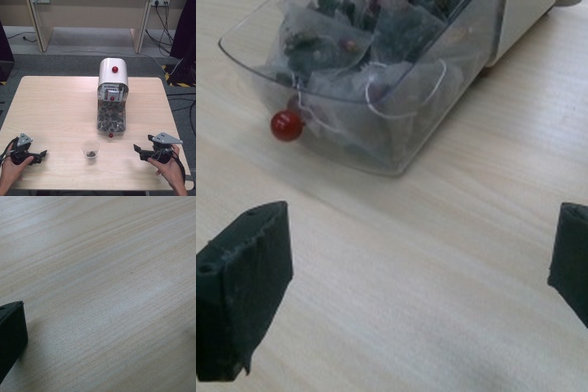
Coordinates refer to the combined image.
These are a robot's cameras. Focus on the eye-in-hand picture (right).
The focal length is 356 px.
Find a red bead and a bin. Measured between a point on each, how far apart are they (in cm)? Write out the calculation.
Red bead: at (286, 124), depth ≈ 19.2 cm
Bin: at (369, 74), depth ≈ 17.8 cm
Gap across the image ≈ 5.1 cm
Depth gap = 19.2 - 17.8 = 1.4 cm
Straight-line distance = sqrt(gap across the image^2 + depth gap^2) = sqrt(5.1^2 + 1.4^2) = 5.3 cm
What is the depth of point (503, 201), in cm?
19.4
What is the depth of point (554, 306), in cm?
15.6
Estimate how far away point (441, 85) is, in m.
0.197
